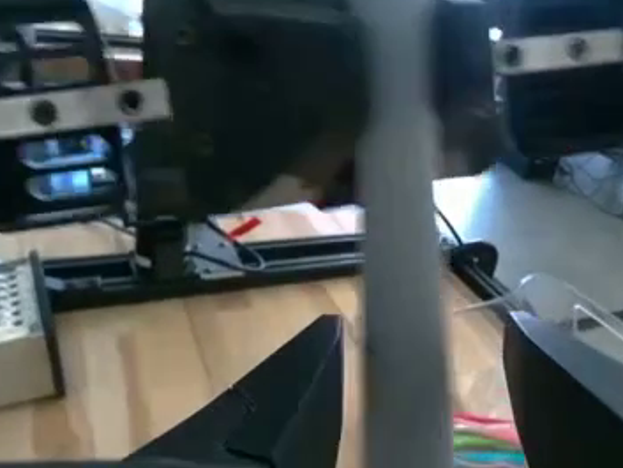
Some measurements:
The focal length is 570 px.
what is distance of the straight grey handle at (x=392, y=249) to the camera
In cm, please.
9.8

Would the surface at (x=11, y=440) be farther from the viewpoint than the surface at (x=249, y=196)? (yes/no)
Yes

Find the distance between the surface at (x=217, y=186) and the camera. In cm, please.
13.1

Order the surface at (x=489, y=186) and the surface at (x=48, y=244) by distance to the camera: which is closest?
surface at (x=48, y=244)

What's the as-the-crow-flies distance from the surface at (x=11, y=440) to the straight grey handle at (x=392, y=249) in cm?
46.4

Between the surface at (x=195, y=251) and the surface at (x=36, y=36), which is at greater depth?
surface at (x=195, y=251)

